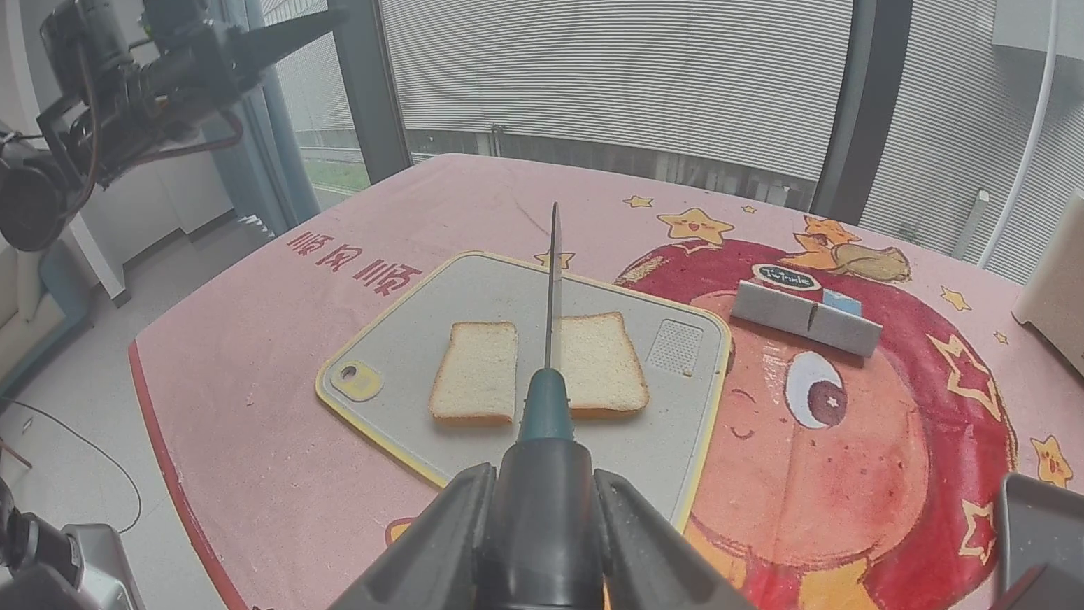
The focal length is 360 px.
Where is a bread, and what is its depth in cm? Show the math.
Pixel: (478, 374)
Edge pixels: (437, 373), (515, 374)
Apparent span = sqrt((515 - 437)^2 + (374 - 373)^2) = 78 px
Real span: about 5.0 cm
Distance from the camera = focal length * real span / apparent span = 360 * 5.0 / 78 = 23.1 cm
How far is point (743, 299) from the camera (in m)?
0.26
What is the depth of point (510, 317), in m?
0.28
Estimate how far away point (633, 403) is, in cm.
20.4
